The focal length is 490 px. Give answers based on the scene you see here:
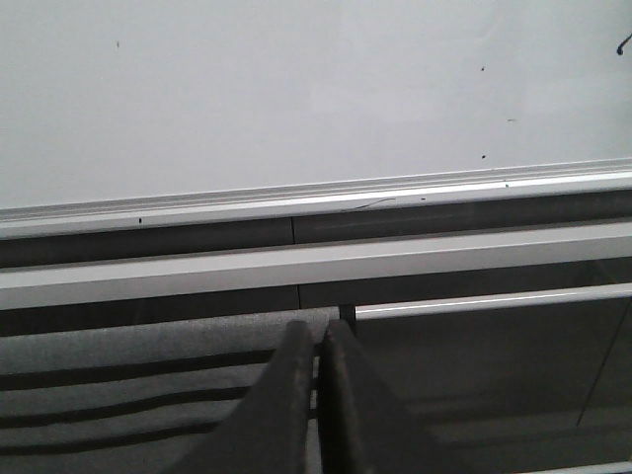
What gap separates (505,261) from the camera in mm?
320

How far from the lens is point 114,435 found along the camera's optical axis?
1.294 feet

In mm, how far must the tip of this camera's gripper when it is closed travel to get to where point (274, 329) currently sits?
239

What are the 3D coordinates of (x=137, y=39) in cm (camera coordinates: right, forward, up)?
(-8.4, 23.1, 8.4)

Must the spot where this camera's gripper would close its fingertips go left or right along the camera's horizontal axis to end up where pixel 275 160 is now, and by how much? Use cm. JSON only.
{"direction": "left", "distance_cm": 2.3}

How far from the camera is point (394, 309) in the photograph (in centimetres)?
34.8

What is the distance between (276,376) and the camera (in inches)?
3.35

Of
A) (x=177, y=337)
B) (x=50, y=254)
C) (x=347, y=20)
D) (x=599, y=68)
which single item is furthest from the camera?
(x=177, y=337)

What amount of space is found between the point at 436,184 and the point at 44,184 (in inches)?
8.71

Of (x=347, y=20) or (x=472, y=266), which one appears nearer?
(x=347, y=20)

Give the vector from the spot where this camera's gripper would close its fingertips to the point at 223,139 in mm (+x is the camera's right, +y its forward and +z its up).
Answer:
(-50, 146, 75)

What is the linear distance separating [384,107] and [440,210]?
0.266ft

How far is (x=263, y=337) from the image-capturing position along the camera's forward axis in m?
0.351

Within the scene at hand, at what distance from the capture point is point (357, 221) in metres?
0.303

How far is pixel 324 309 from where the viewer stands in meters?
0.346

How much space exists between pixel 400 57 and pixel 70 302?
0.249 metres

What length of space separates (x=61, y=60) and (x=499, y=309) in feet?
1.043

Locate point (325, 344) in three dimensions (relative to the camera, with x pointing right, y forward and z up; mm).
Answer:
(2, 99, -26)

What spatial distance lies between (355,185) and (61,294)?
0.196 metres

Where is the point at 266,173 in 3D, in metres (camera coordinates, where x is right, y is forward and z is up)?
(-0.029, 0.276, 0.025)

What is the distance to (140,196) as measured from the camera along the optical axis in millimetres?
279

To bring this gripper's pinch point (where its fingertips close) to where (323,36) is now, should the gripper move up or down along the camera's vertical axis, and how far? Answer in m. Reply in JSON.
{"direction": "up", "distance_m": 0.120}

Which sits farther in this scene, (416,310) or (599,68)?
(416,310)

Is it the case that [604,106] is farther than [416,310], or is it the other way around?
[416,310]

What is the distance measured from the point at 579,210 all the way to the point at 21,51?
1.067 ft

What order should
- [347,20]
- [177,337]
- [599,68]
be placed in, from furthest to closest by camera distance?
[177,337], [599,68], [347,20]

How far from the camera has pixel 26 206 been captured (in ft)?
0.909
